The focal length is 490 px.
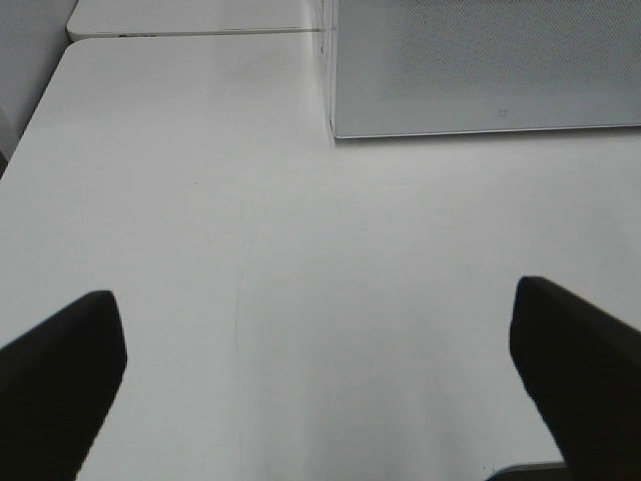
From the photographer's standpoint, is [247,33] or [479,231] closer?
[479,231]

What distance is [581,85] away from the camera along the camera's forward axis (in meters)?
0.497

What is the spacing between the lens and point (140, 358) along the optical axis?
38.5 cm

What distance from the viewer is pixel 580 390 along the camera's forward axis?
9.7cm

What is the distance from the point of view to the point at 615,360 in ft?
0.282

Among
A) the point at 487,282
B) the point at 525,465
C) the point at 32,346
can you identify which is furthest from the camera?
the point at 487,282

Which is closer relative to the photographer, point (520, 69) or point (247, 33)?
point (520, 69)

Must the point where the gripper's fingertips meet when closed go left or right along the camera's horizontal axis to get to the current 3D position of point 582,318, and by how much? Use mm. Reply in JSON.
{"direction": "right", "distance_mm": 51}

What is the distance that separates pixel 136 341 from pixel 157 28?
477 mm

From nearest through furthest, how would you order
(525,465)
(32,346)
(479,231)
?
(32,346)
(525,465)
(479,231)

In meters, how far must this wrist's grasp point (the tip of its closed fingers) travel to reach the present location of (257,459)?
0.256

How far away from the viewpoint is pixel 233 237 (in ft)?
1.509

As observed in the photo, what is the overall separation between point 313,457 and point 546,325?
0.274 m

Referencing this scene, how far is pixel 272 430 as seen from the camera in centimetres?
34.9

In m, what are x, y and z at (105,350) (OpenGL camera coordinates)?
(-0.048, -0.029, -0.111)

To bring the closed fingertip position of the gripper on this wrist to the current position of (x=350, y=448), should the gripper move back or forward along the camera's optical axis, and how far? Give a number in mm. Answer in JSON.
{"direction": "forward", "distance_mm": 220}

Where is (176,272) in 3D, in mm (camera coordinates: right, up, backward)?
(-125, -47, -436)

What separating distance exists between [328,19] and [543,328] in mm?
407

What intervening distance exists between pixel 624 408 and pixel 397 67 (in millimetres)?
417

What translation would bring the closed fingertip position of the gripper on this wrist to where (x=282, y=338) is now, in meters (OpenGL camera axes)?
(-0.028, -0.064, -0.274)

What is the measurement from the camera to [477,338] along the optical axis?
0.393 meters

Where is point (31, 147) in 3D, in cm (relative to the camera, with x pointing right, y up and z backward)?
(-31.1, 7.7, -54.1)

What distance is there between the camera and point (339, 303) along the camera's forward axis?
0.414m

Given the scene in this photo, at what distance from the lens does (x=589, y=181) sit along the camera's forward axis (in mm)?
500

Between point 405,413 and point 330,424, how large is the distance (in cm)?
5.4

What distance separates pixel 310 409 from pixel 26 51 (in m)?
0.526

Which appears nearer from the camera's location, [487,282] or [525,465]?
[525,465]
